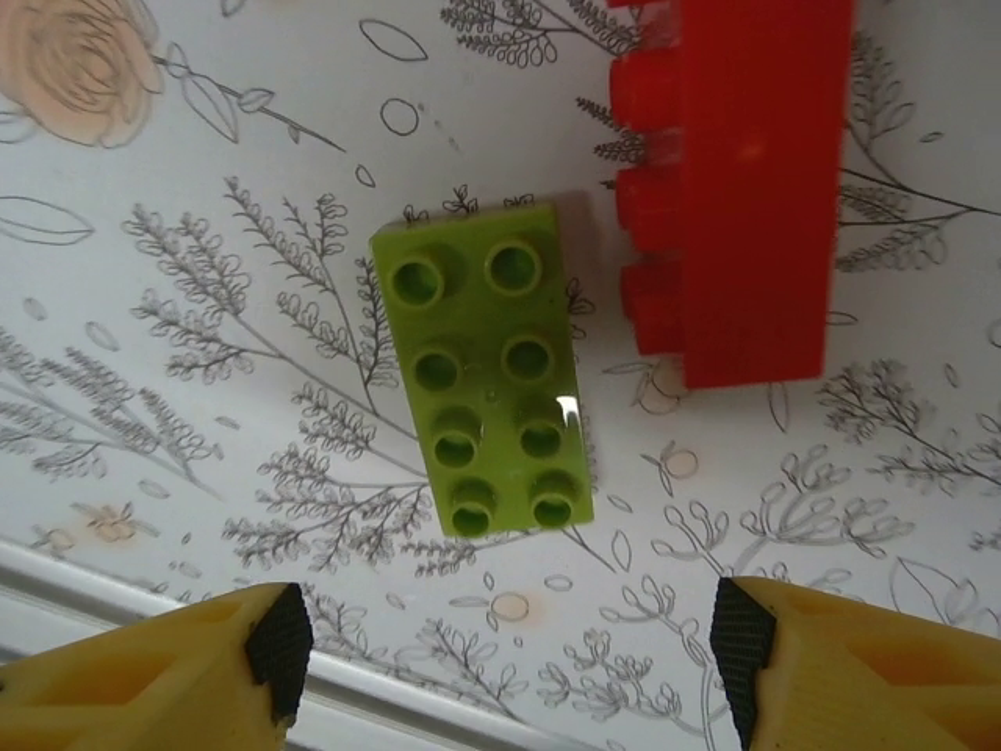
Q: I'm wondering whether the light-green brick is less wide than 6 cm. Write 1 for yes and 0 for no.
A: 1
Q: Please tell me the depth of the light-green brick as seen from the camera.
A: 10.9 cm.
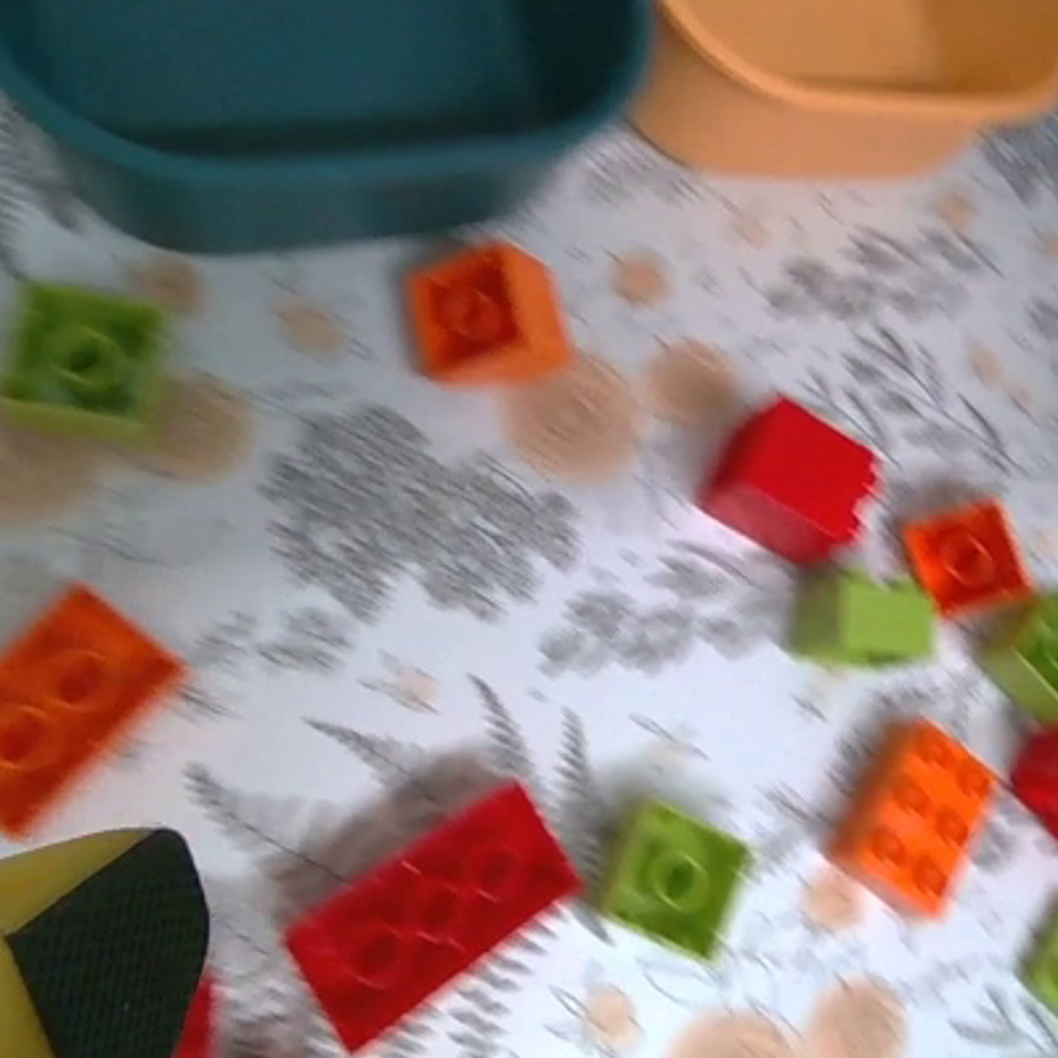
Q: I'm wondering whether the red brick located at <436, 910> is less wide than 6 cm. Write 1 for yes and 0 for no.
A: 1
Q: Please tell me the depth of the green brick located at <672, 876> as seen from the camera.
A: 26.7 cm.
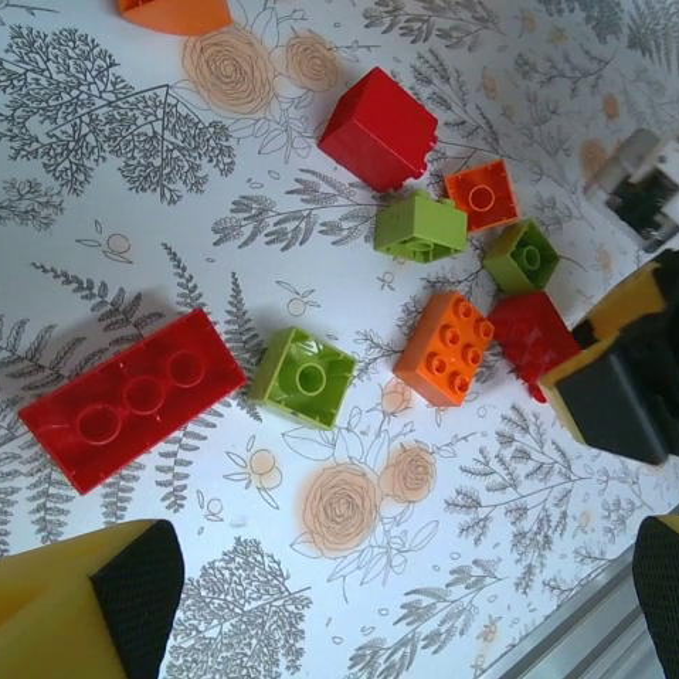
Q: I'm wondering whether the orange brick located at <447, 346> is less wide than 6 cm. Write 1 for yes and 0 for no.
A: 1
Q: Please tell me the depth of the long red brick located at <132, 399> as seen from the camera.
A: 18.0 cm.
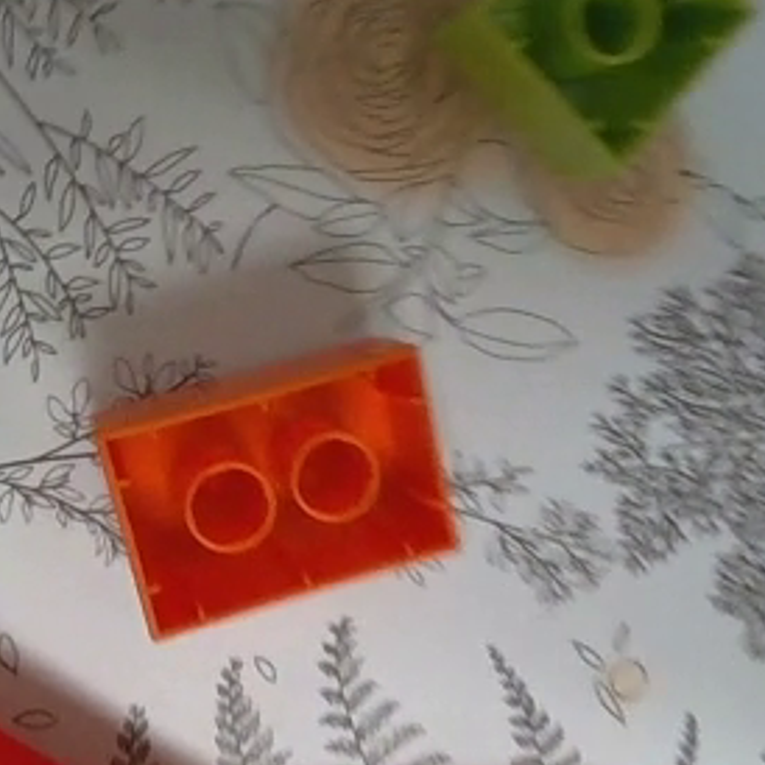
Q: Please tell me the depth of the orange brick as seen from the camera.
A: 16.0 cm.
